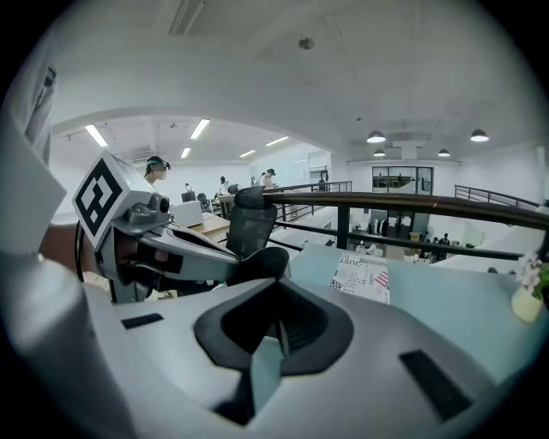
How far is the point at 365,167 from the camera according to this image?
5585 mm

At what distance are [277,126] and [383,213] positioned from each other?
6124 mm

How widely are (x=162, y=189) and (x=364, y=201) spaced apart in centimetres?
665.8

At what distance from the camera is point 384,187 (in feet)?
17.25

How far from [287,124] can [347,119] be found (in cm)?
238.7

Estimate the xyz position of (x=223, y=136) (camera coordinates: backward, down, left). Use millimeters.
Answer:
(-4335, -3070, 2155)

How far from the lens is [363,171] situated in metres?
5.70

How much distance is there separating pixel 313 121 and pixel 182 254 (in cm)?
385.9

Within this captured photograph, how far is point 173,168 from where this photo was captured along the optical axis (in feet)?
15.09

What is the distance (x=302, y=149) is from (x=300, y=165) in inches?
27.96

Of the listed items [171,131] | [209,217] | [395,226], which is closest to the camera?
[209,217]

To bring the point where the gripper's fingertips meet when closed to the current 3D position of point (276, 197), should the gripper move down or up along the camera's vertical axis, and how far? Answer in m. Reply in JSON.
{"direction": "up", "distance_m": 0.179}

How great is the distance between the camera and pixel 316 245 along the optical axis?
2.088 feet

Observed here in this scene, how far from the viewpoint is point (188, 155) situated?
15.888 ft

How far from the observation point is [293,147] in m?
5.23

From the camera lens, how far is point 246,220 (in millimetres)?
981

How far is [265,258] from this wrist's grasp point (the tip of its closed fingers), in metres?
0.03

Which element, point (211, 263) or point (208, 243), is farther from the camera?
point (208, 243)

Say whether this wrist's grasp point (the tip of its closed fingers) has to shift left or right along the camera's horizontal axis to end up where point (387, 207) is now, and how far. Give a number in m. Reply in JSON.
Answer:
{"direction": "right", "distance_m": 0.506}

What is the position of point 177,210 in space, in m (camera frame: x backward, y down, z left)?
(-1.112, -0.051, 1.022)

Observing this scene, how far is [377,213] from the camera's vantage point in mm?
5367

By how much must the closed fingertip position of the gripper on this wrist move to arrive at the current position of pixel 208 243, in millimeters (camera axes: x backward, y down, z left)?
(-41, -19, 81)

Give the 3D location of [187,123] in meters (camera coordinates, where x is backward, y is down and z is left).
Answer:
(-2.993, -2.846, 2.834)

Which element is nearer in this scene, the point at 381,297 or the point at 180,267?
the point at 180,267

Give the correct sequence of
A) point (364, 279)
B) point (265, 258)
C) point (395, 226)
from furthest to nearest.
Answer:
1. point (395, 226)
2. point (364, 279)
3. point (265, 258)

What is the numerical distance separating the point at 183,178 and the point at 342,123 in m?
6.69
